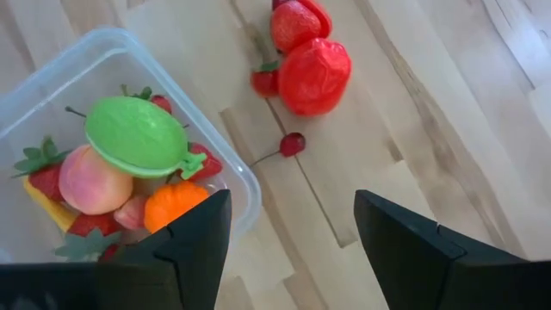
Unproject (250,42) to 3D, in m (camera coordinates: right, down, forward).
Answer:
(-0.023, -0.104, 0.261)

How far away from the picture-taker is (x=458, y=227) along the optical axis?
246mm

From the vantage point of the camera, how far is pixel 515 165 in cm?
25.3

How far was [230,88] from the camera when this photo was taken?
256mm

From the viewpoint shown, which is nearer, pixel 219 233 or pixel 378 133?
pixel 219 233

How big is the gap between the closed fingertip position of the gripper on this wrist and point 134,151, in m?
0.132

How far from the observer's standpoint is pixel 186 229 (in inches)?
2.83

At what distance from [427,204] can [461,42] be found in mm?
158

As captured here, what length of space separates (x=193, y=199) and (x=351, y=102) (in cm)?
16.1

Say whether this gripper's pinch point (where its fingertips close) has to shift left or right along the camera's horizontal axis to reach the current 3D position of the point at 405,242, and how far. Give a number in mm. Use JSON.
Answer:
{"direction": "right", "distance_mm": 25}

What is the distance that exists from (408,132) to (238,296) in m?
0.209

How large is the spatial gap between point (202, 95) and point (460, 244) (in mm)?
232

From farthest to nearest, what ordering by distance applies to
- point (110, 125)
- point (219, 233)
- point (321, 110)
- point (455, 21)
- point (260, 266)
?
point (455, 21)
point (260, 266)
point (321, 110)
point (110, 125)
point (219, 233)

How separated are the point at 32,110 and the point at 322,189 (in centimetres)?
27.0

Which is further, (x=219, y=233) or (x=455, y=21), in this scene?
(x=455, y=21)

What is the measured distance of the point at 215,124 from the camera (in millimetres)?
252

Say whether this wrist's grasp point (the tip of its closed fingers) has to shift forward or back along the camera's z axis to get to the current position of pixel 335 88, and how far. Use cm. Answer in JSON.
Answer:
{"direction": "forward", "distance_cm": 9.8}

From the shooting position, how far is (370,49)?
0.263 meters

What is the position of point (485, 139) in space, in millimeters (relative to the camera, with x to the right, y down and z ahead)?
(195, -13, 255)

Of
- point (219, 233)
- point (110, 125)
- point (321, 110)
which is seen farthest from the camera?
point (321, 110)

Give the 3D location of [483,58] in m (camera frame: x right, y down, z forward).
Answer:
(0.199, -0.091, 0.264)

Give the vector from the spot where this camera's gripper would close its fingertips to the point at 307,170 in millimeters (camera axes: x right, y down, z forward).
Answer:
(19, -4, 140)

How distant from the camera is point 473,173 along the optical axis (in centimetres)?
25.1

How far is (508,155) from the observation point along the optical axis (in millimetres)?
254

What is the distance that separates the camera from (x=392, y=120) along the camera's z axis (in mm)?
256

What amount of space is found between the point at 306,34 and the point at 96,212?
211mm
